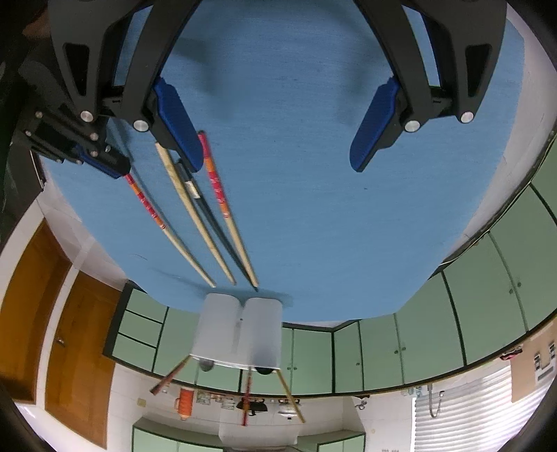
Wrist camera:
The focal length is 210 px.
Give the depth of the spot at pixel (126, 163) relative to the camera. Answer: about 15.6 centimeters
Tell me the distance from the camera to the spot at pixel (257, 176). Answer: about 17.9 centimeters
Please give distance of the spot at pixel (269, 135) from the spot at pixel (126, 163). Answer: about 13.3 centimeters
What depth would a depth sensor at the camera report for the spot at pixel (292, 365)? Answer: about 167.3 centimeters
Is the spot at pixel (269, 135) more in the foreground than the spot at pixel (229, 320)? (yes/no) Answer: yes
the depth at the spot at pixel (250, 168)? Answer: about 17.3 centimeters
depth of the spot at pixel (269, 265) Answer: about 27.8 centimeters
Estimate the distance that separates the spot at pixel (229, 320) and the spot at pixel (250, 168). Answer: about 26.4 centimeters
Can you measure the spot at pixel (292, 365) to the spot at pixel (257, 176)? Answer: about 202.5 centimeters
